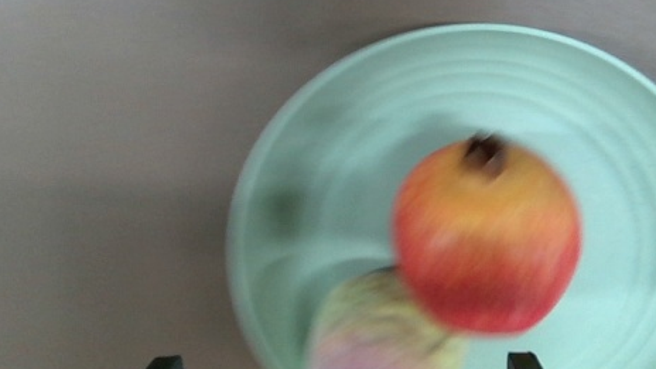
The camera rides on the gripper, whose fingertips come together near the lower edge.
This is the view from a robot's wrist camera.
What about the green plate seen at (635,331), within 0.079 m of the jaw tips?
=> nope
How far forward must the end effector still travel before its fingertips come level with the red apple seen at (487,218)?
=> about 1.4 in
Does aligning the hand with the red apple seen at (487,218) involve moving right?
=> yep
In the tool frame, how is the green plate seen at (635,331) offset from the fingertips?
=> right by 5.3 in, down by 1.3 in, forward by 3.8 in
